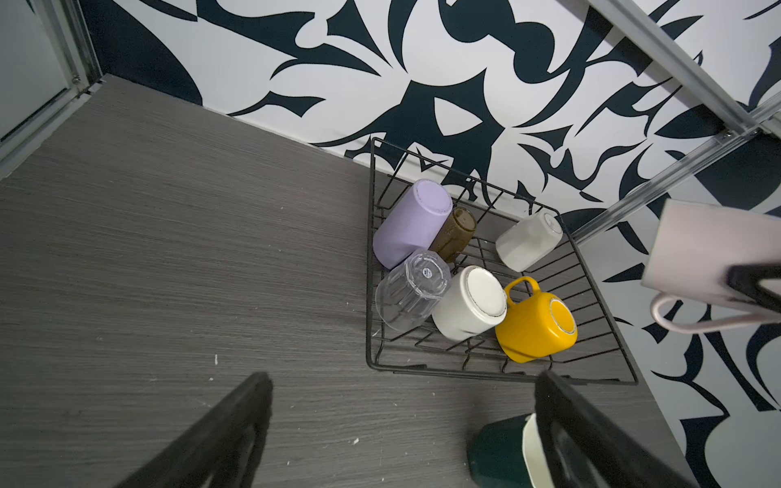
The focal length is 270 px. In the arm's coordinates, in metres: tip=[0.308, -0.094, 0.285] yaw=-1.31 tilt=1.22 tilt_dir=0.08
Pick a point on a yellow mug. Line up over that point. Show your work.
Yellow mug: pixel (538, 329)
Going straight down, the gripper lands at: (280, 456)
Gap right in the image ≈ 0.309 m
Gap up in the image ≈ 0.137 m
Image right, in the arm's axes = (cos(yaw), sin(yaw)) = (cos(-1.31), sin(-1.31)) = (0.258, -0.966)
Image up, in the arm's axes = (-sin(yaw), cos(yaw)) = (0.966, 0.258)
Move = gap right × image right + gap up × image up = 0.309 × (0.258, -0.966) + 0.137 × (0.966, 0.258) = (0.212, -0.263) m
New position = tip + move = (0.308, -0.094) + (0.212, -0.263) = (0.520, -0.357) m
Distance to move = √(0.212² + (-0.263)²) = 0.338 m
Lined up before the move (within 0.02 m)? 0.338 ≥ 0.02, so no
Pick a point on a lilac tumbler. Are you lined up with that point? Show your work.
Lilac tumbler: pixel (408, 231)
Going straight down, the gripper lands at: (280, 456)
Gap right in the image ≈ 0.091 m
Gap up in the image ≈ 0.226 m
Image right, in the arm's axes = (cos(yaw), sin(yaw)) = (cos(-1.31), sin(-1.31)) = (0.258, -0.966)
Image up, in the arm's axes = (-sin(yaw), cos(yaw)) = (0.966, 0.258)
Move = gap right × image right + gap up × image up = 0.091 × (0.258, -0.966) + 0.226 × (0.966, 0.258) = (0.242, -0.030) m
New position = tip + move = (0.308, -0.094) + (0.242, -0.030) = (0.550, -0.124) m
Distance to move = √(0.242² + (-0.030)²) = 0.244 m
Lined up (within 0.02 m)? 0.244 ≥ 0.02, so no
